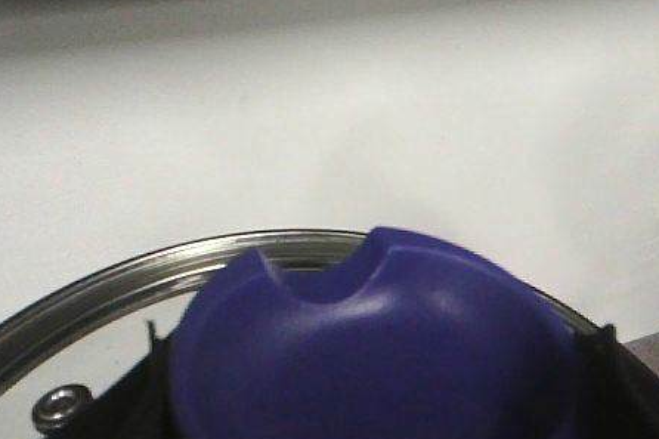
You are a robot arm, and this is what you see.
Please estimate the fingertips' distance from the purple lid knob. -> About 1.4 centimetres.
